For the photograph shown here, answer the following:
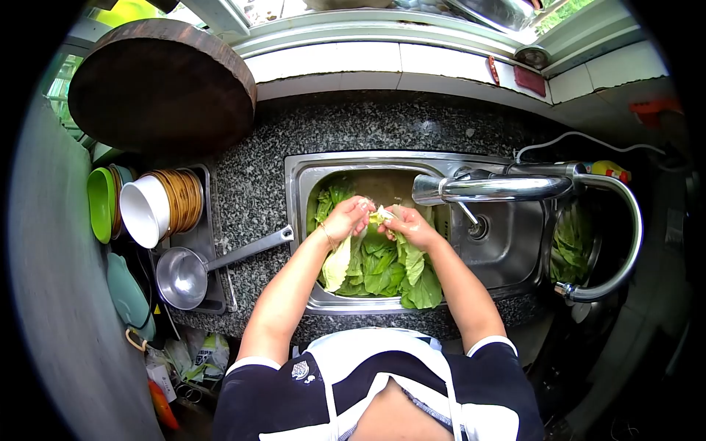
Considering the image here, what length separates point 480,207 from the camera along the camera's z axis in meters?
0.767

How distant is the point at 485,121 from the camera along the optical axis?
42.6 centimetres

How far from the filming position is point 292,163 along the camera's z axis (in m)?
0.460

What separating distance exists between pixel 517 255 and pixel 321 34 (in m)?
0.764

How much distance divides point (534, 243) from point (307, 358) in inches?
26.13

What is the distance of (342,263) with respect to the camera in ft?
1.348

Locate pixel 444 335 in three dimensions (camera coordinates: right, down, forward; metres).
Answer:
(0.234, 0.285, 0.527)

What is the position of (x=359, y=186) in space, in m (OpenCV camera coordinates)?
(0.006, -0.109, 0.575)

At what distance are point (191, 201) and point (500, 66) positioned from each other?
67.5cm

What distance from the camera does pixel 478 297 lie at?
0.345 meters

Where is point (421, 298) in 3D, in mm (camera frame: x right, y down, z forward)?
(149, 161, 493)

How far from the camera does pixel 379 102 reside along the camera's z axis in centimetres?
42.2

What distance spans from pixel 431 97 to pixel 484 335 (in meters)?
0.462

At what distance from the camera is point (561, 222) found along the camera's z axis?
0.415 meters

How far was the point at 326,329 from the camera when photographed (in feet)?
1.725

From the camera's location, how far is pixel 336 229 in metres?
0.411

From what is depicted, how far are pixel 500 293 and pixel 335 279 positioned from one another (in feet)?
1.547

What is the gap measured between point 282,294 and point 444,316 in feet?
1.314
